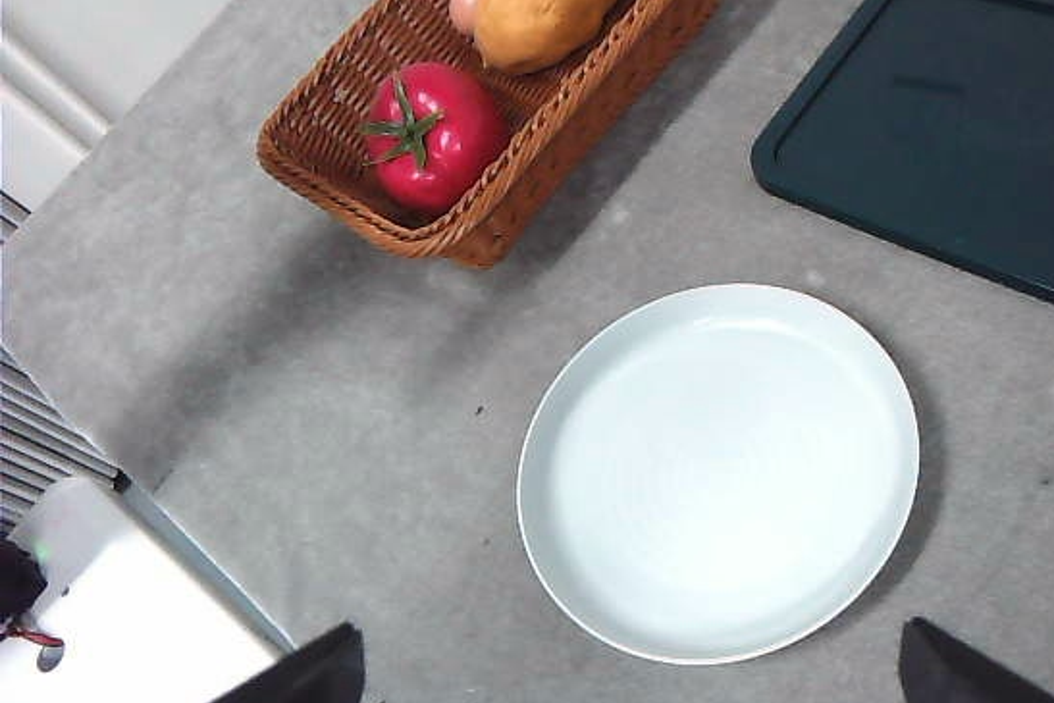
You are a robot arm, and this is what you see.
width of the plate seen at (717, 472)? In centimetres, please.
18.4 centimetres

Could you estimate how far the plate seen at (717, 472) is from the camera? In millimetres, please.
402 millimetres

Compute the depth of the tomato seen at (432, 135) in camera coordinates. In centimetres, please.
48.8 centimetres

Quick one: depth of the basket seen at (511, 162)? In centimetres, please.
45.0 centimetres

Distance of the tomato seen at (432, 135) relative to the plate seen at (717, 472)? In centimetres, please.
25.5 centimetres

